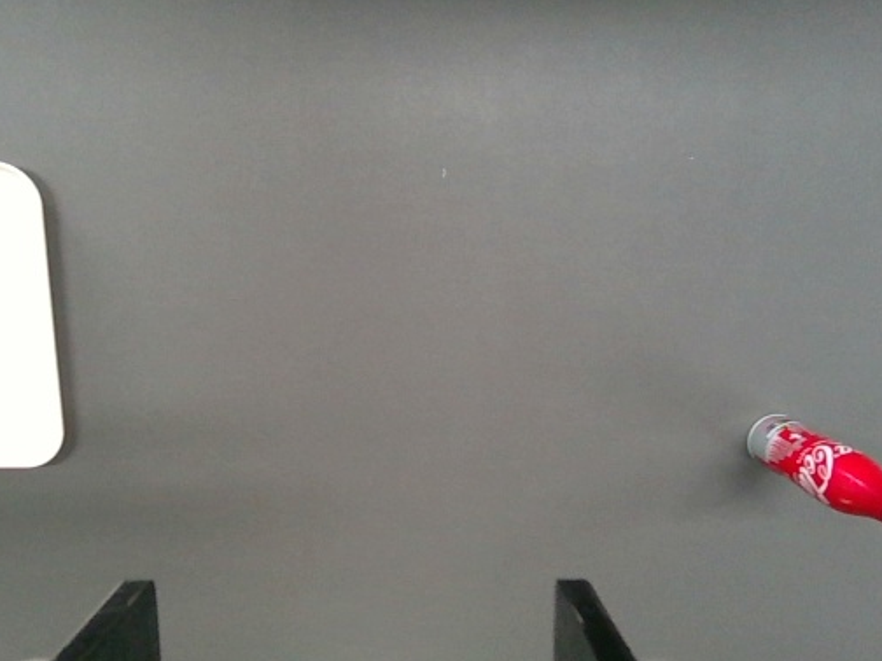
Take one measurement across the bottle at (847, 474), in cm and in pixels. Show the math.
True size ≈ 4.8 cm
Edges: (831, 505), (859, 453)
Size in the image = √((859 - 831)² + (505 - 453)²) = 59 px
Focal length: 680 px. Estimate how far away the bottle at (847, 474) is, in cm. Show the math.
Depth = focal length · true size / size in the image = 680 · 4.8 / 59 = 55.3 cm
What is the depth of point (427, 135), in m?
0.567
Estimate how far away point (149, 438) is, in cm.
60.5
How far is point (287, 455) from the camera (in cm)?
61.9
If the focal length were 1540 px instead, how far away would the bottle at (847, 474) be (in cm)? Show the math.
Depth = focal length · true size / size in the image = 1540 · 4.8 / 59 = 125.3 cm
